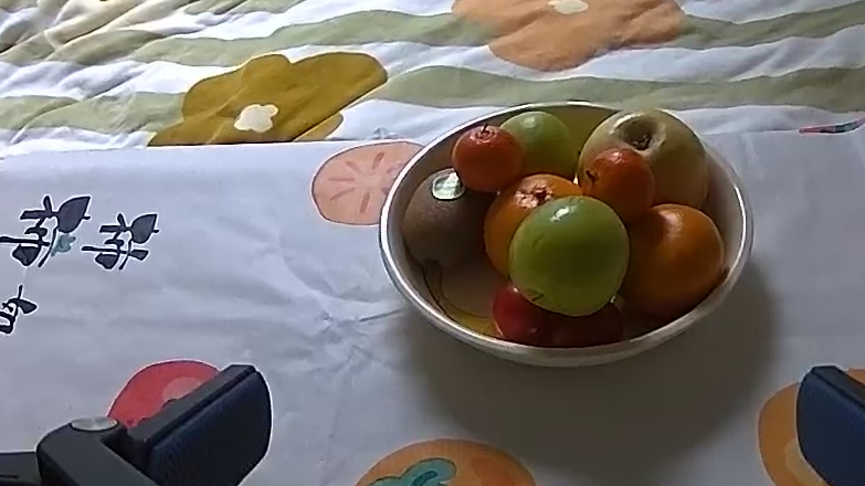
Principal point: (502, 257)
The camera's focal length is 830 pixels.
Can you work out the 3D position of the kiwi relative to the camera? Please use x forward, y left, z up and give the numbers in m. 0.432, 0.043, -0.023
